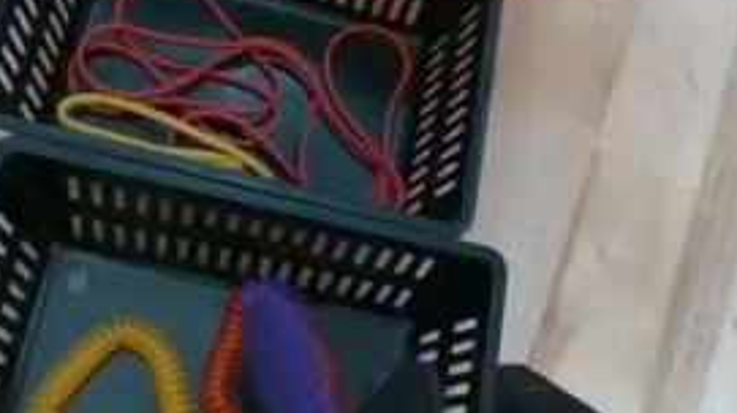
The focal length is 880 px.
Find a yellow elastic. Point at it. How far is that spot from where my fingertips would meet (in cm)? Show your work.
Where the fingertips would meet: pixel (461, 393), depth ~ 11.0 cm
Yellow elastic: pixel (74, 104), depth ~ 30.1 cm
Forward = object depth - fingertip depth = 30.1 - 11.0 = 19.1 cm
Right of the fingertips ~ -11.5 cm
Down from the fingertips ~ -6.5 cm
Distance = sqrt(forward**2 + right**2 + down**2) = sqrt(19.1**2 + (-11.5)**2 + (-6.5)**2) = 23.2 cm
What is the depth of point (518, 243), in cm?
33.6
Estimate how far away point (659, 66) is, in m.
0.38
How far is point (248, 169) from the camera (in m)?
0.32
